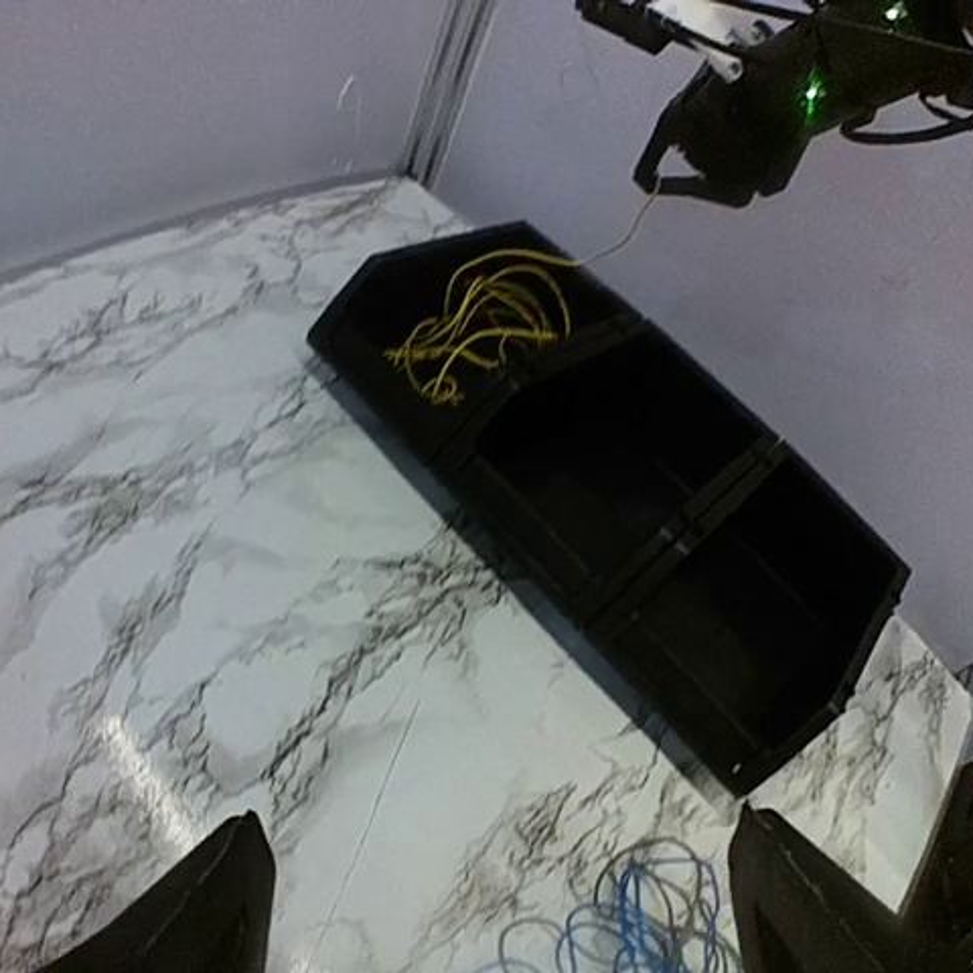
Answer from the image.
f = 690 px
Prompt: I need to know which of the black three-compartment bin seen at (682, 536) and the black plastic bin seen at (746, 633) is closer to the gripper fingertips.
Response: the black three-compartment bin

